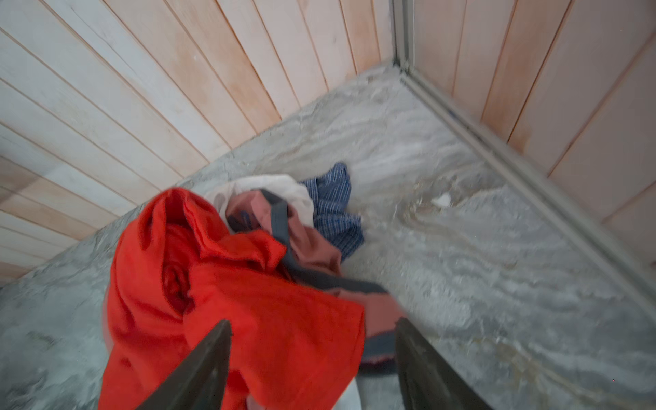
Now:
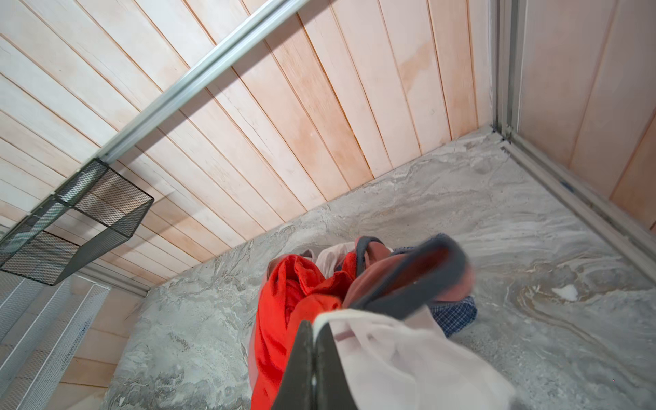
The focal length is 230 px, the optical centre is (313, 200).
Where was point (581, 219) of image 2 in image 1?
[456, 135]
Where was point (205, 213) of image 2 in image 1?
[65, 171]
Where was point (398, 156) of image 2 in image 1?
[305, 94]
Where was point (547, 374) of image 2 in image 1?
[423, 277]
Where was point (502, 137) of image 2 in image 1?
[400, 70]
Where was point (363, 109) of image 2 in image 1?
[255, 28]
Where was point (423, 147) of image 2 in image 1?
[329, 83]
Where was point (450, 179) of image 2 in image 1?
[353, 112]
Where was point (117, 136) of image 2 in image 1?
out of view
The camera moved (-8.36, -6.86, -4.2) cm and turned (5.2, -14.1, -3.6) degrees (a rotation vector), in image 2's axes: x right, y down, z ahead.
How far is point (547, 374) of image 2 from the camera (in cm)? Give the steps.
Same point in image 1: (423, 277)
Lens distortion: small, but non-square pixels can throw off triangulation
Depth ≈ 25.1 cm
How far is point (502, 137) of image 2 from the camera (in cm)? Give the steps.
Same point in image 1: (400, 70)
Lens distortion: small, but non-square pixels can throw off triangulation
Depth ≈ 46.0 cm
